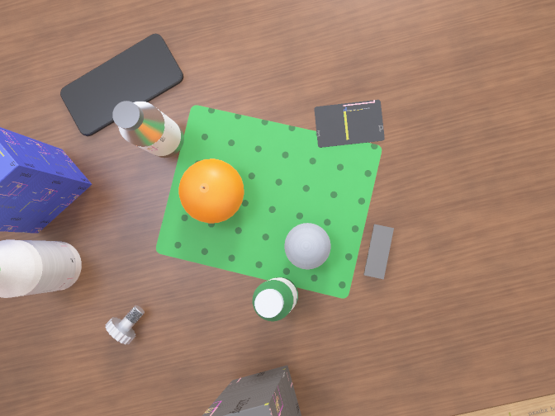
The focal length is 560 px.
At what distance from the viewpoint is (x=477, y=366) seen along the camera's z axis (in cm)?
67.9

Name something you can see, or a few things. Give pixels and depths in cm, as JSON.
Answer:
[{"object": "card", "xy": [349, 123], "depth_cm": 71.8}, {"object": "ball", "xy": [307, 246], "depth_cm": 65.7}, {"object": "bottle", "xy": [25, 267], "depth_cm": 62.9}]

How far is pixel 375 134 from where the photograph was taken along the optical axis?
28.08 inches

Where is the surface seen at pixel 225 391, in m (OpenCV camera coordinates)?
(-0.060, 0.212, 0.651)

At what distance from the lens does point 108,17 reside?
30.28 inches

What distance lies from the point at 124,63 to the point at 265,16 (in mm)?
197

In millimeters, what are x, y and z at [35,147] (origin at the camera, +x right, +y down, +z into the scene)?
(-285, -71, 675)

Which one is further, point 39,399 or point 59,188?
point 39,399

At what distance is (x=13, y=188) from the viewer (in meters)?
0.618

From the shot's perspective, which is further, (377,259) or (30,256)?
(377,259)

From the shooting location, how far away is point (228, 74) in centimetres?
74.4

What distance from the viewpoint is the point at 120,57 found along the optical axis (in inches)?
29.69

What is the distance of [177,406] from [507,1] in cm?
66.8

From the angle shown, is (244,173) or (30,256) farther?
(244,173)

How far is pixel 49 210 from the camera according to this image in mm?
725

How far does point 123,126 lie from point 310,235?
242mm

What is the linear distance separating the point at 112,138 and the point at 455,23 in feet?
1.551

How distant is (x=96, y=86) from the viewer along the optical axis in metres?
0.755
